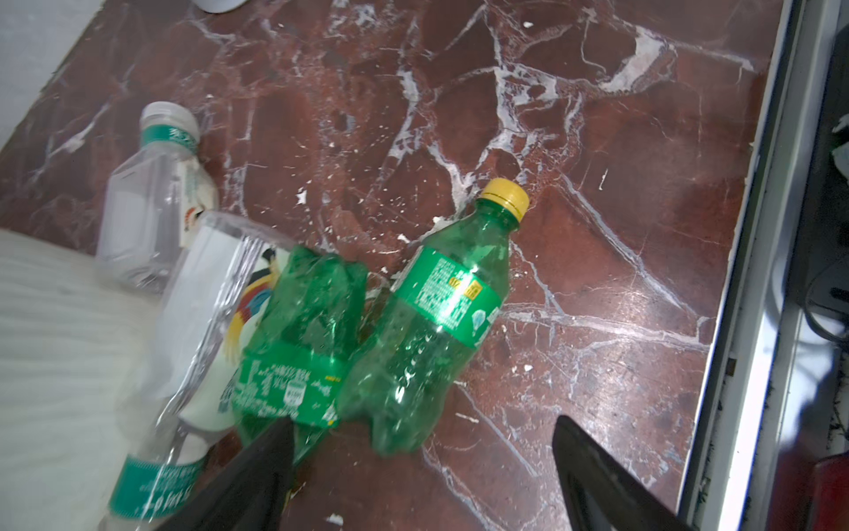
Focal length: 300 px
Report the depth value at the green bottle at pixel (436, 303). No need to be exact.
About 15 centimetres from the camera.
